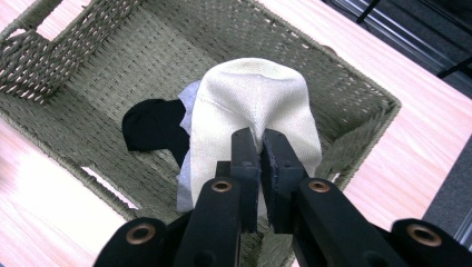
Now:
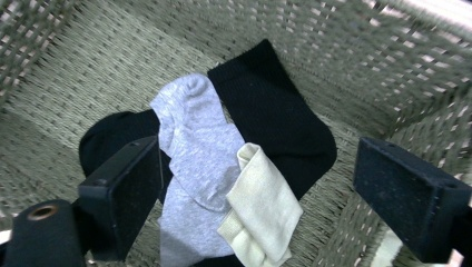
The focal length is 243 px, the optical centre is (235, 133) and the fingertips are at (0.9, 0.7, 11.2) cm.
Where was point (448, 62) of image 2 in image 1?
[367, 97]
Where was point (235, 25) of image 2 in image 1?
[244, 48]
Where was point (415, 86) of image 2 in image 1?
[353, 107]
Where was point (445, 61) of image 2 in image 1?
[366, 96]
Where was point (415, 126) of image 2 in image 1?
[351, 132]
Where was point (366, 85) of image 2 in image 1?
[327, 102]
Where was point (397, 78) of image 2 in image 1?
[344, 101]
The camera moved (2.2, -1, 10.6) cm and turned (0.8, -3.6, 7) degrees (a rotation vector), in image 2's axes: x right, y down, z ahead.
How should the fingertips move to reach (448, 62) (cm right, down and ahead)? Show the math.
Same point in image 1: (367, 97)
Lens distortion: small
Without the rotation = (367, 97) rotated by (-0.8, 3.6, -7) degrees = (382, 82)
Shift in x = 382 - 448 = -66 px
Pixels from centre = 382 - 235 = 147 px
Depth = (focal length * move right - pixels from centre * move ahead) / shift = (243 * 2.2 - 147 * 10.6) / (-66) = (534.6 - 1558.2) / (-66) = -1023.6 / (-66) = 15.5 cm
Right of the camera = (x - centre x) * depth / focal length = (448 - 235) * 15.5 / 243 = 13.6 cm
Down from the camera = (y - centre y) * depth / focal length = (62 - 133) * 15.5 / 243 = -4.5 cm
From the fingertips = (right, down, depth) - fingertips = (13.6, -4.5, 15.5) - (0.9, 0.7, 11.2) = (12.7, -5.2, 4.3) cm
If I closed now, would that point be between the fingertips? no
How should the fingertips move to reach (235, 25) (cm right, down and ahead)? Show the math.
Same point in image 1: (244, 48)
Lens distortion: small
Without the rotation = (244, 48) rotated by (-0.8, 3.6, -7) degrees = (249, 50)
Shift in y = 50 - 25 = 25 px
Pixels from centre = 50 - 133 = -83 px
Depth = (focal length * move down - pixels from centre * move ahead) / shift = (243 * (-1) - (-83) * 10.6) / 25 = (-243 - (-879.8)) / 25 = 636.8 / 25 = 25.5 cm
Right of the camera: about 0.0 cm
Down from the camera: about -11.5 cm
From the fingertips = (right, down, depth) - fingertips = (0.0, -11.5, 25.5) - (0.9, 0.7, 11.2) = (-0.9, -12.2, 14.3) cm
If I closed now, would that point be between the fingertips? no
